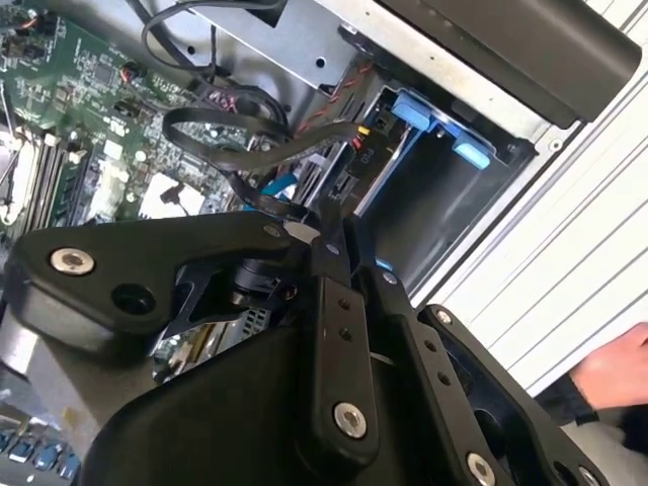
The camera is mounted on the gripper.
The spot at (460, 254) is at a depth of 188 millimeters.
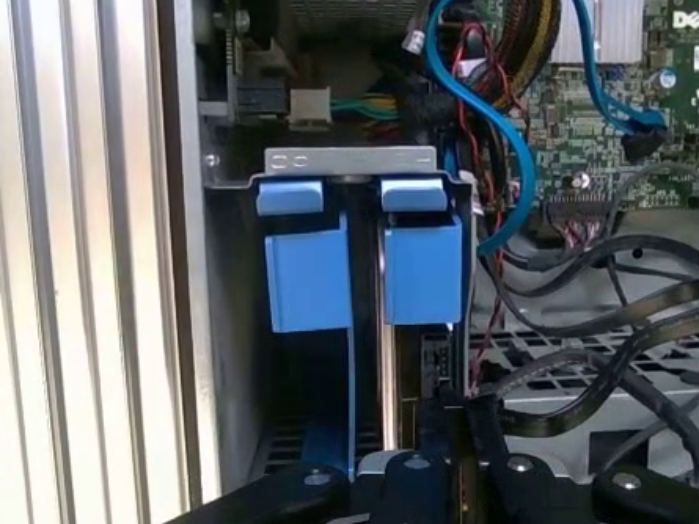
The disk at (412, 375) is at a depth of 175 millimeters.
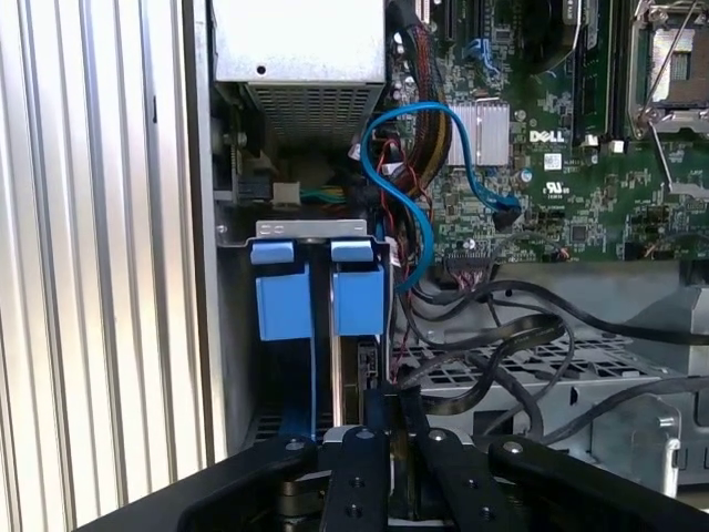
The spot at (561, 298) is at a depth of 341 millimeters.
